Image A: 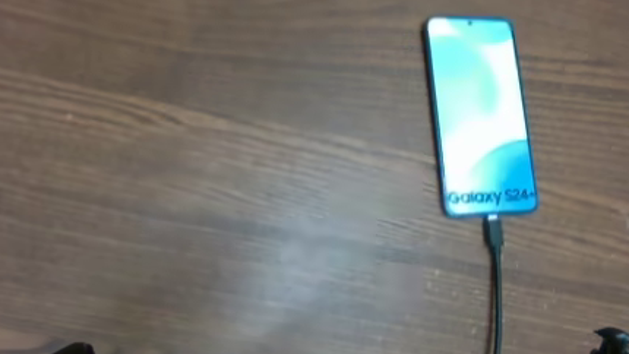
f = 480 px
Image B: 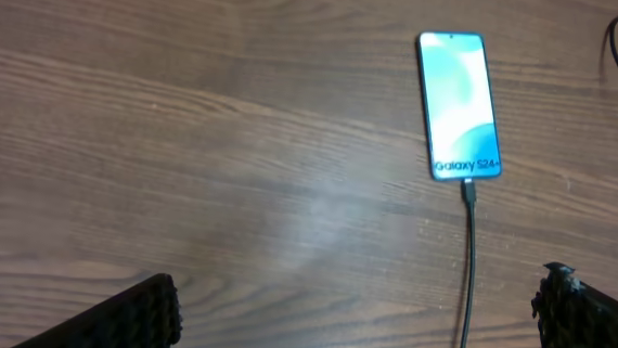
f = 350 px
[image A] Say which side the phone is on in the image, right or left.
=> right
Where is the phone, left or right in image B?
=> right
